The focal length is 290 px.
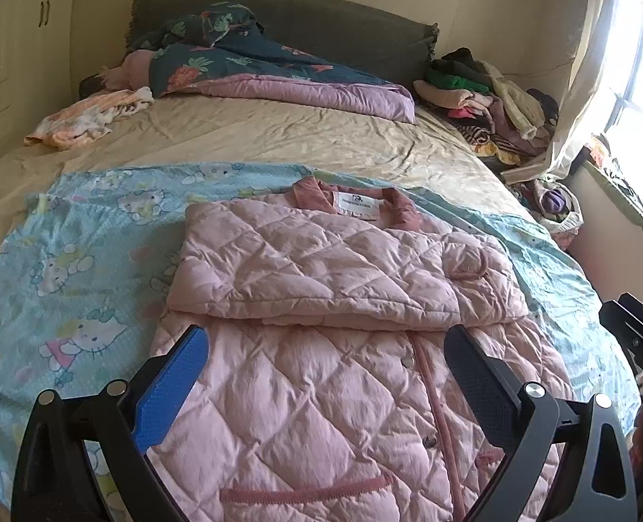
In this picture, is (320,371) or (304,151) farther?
(304,151)

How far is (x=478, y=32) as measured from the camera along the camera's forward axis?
1575 mm

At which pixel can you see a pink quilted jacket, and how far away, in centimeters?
[324, 373], 27.8 centimeters

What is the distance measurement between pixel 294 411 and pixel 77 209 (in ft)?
1.646

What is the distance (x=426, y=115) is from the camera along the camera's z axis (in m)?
1.413

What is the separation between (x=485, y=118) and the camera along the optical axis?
1425mm

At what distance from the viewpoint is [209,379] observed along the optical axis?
24.5 cm

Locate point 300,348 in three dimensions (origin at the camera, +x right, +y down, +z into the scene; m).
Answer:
(-0.022, 0.093, 0.294)

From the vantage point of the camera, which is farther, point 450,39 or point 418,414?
point 450,39

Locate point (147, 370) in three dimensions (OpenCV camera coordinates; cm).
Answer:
(-5.6, 3.6, 7.6)

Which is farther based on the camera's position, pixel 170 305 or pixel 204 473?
pixel 170 305

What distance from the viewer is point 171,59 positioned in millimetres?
935

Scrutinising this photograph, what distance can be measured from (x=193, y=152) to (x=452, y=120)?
1.533 m

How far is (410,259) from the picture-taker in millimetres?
378

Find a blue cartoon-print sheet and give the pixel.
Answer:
[67,279]

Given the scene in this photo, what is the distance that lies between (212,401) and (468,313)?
315 mm

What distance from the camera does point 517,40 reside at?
1.559m

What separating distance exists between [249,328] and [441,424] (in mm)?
234

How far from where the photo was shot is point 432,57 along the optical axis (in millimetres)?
1620
